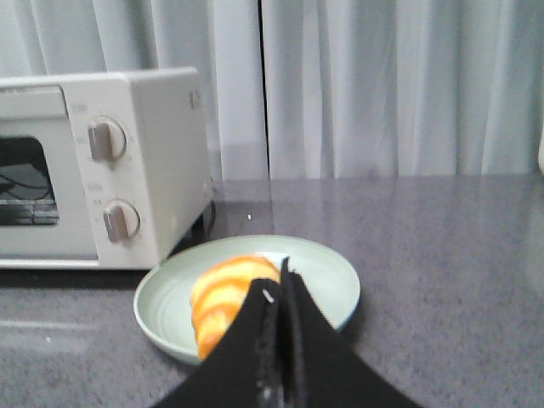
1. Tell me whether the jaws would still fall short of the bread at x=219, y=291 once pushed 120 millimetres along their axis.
Yep.
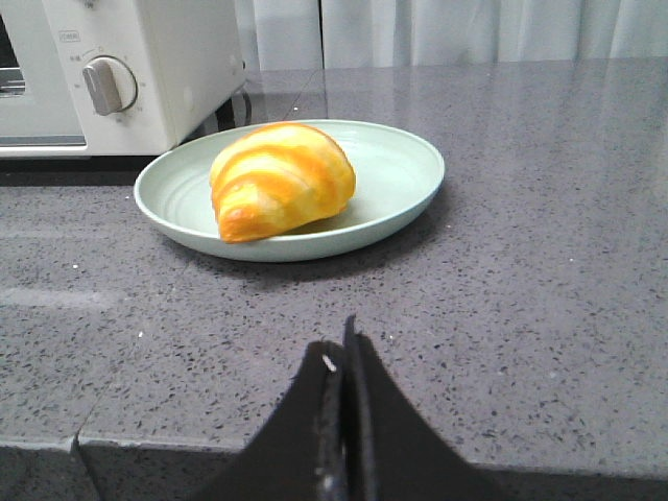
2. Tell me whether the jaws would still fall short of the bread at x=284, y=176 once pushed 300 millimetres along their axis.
Nope.
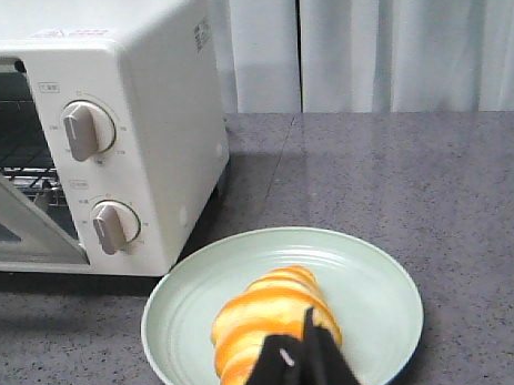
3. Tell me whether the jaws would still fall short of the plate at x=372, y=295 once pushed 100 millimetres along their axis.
Yep.
